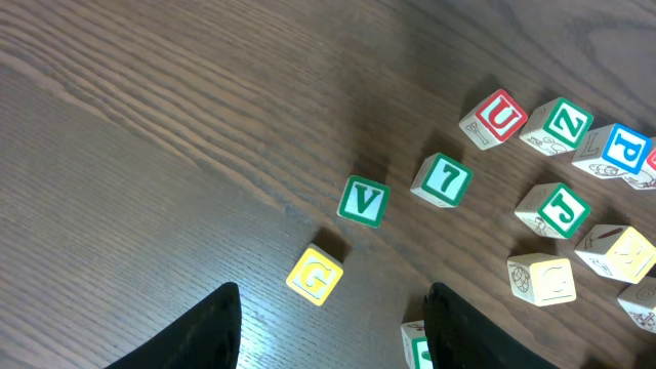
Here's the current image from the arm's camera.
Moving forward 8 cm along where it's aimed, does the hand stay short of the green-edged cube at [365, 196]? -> yes
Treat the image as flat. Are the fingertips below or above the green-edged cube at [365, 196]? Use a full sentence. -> The fingertips appear below the green-edged cube at [365, 196] in the image.
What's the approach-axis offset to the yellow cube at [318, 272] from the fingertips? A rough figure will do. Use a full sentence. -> Along the gripper's pointing direction, the yellow cube at [318, 272] lies ahead of the fingertips by 11 cm.
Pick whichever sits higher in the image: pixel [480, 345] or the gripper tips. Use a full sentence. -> The gripper tips are higher in the image.
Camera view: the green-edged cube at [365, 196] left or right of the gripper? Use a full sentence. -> To center on the green-edged cube at [365, 196], the arm must translate right.
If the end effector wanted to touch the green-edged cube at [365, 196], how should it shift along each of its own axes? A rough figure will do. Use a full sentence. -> Using the gripper's own axes, the move from the fingertips to the green-edged cube at [365, 196] is 3 cm right, 4 cm down and 14 cm forward.
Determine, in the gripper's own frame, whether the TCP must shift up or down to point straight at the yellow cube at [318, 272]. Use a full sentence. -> In the end effector's frame, the vertical direction toward the yellow cube at [318, 272] is down.
